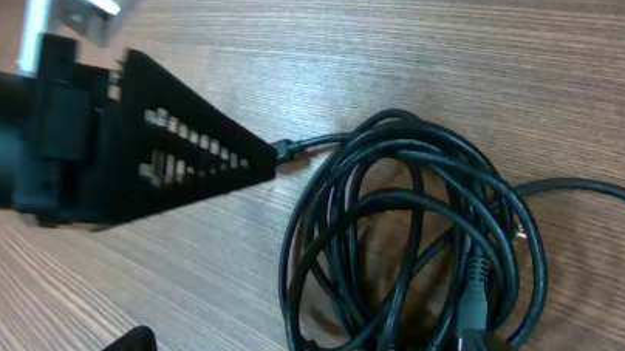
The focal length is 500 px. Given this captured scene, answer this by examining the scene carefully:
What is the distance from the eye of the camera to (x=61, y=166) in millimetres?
171

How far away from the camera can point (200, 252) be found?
1.197ft

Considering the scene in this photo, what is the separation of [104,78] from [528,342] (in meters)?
0.224

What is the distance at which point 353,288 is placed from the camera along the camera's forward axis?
0.911 feet

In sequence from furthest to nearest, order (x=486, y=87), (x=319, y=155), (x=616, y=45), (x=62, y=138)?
1. (x=319, y=155)
2. (x=486, y=87)
3. (x=616, y=45)
4. (x=62, y=138)

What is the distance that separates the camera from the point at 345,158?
281mm

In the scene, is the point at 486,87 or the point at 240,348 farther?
the point at 240,348

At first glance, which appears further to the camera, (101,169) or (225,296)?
(225,296)

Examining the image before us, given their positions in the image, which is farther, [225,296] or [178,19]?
[178,19]

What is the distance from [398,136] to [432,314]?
0.096 meters

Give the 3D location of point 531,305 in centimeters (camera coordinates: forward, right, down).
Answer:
(22.0, 9.6, 5.7)

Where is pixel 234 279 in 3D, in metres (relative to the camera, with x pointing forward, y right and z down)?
(0.343, -0.053, 0.071)

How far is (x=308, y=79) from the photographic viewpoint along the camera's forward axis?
0.345 meters

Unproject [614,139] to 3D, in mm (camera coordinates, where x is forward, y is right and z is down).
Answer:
(238, 145, -17)

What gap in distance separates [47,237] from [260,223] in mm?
254

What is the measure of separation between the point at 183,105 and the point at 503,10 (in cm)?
19.1

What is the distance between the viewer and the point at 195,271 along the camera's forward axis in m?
0.363

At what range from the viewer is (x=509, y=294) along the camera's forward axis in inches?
8.69

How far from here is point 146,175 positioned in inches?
7.70

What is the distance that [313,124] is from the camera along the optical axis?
1.101 ft

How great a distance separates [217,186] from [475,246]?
0.397ft

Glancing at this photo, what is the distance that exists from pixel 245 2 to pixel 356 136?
18.3 centimetres

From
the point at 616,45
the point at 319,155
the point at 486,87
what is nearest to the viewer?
the point at 616,45
